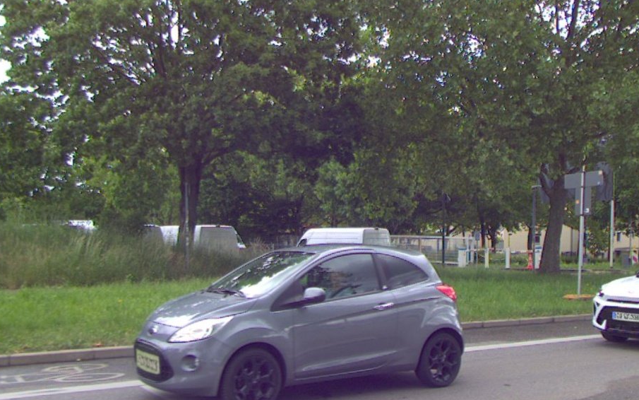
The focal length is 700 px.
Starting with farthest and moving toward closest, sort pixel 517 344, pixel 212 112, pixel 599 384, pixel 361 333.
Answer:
pixel 212 112
pixel 517 344
pixel 599 384
pixel 361 333

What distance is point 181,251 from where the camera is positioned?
852 inches

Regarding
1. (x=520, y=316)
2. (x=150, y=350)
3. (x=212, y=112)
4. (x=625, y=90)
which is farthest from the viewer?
(x=212, y=112)

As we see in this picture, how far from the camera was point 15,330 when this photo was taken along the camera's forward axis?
29.2 feet

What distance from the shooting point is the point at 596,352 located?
926cm

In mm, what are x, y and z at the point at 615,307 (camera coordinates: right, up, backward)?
(4368, -1536, -10236)

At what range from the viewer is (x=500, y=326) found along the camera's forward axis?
1185 cm

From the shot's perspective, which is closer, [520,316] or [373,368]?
[373,368]

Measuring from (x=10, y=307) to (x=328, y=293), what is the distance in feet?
18.2

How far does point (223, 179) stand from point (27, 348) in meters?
50.2

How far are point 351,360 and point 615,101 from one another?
1642 centimetres

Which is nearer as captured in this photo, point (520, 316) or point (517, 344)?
point (517, 344)

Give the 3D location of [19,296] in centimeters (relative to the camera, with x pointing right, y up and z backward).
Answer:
(-475, -148, -1090)

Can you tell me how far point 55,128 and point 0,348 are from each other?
13.1 metres

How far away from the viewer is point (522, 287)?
634 inches

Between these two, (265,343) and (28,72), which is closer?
(265,343)

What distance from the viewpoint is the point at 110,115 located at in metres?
22.6

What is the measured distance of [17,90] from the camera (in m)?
20.8

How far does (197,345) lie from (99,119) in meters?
14.0

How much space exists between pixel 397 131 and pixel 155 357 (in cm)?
1801

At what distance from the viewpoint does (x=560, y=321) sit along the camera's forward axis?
41.3 feet

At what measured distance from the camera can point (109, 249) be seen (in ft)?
62.0

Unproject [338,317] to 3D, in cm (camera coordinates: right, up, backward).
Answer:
(19, -110, -670)
